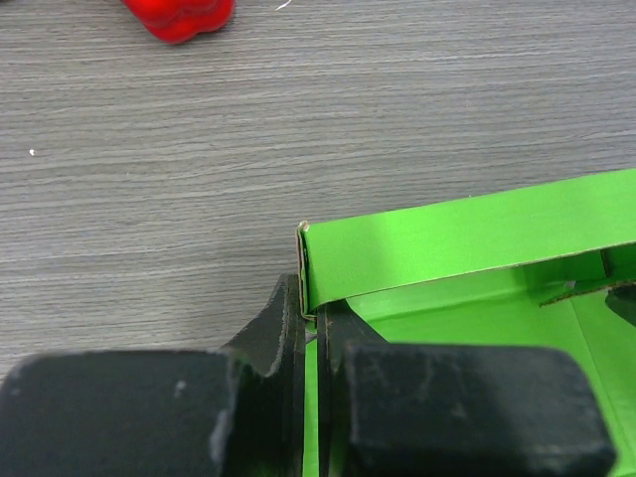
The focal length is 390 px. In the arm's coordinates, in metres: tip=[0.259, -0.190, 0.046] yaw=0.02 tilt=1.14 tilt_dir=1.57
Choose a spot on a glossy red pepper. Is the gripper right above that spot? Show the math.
Glossy red pepper: at (173, 20)
Where the gripper would land: (310, 288)
Error right in the picture ≈ -0.064 m
Error up in the picture ≈ 0.127 m
Picture right, in the arm's axes = (cos(yaw), sin(yaw)) = (cos(0.02), sin(0.02)) = (1.000, 0.020)
Picture up, in the arm's axes = (-sin(yaw), cos(yaw)) = (-0.020, 1.000)
Move = error right × picture right + error up × picture up = -0.064 × (1.000, 0.020) + 0.127 × (-0.020, 1.000) = (-0.067, 0.126) m
Goal = tip + move = (0.259, -0.190) + (-0.067, 0.126) = (0.192, -0.064) m
Distance to move = √((-0.067)² + 0.126²) = 0.143 m
Lined up (within 0.02 m)? 0.143 ≥ 0.02, so no
